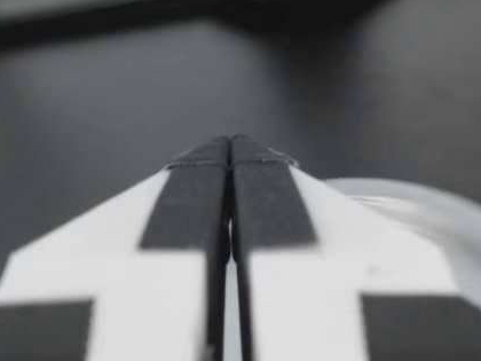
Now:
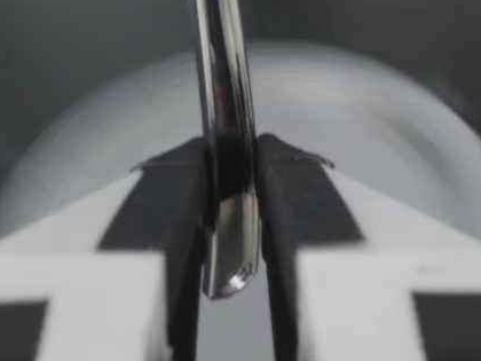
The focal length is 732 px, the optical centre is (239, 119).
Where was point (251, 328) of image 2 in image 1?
out of view
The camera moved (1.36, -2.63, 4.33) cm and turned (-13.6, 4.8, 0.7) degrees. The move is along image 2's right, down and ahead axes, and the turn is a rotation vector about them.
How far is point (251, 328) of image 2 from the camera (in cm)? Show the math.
In image 1: out of view, so can't triangulate
Depth by eye ≈ 33.5 cm
